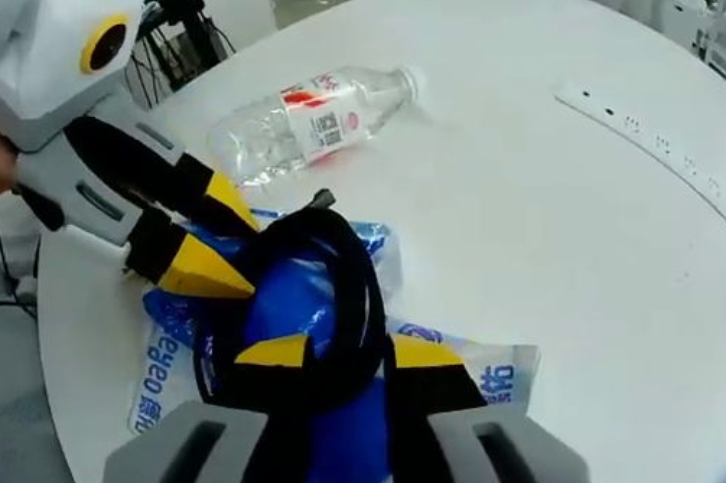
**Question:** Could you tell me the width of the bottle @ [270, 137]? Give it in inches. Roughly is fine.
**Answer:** 2 inches

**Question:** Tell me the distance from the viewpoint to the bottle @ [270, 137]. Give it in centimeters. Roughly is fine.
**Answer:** 20 centimeters

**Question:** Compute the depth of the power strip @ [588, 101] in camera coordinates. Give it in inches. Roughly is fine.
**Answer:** 9 inches

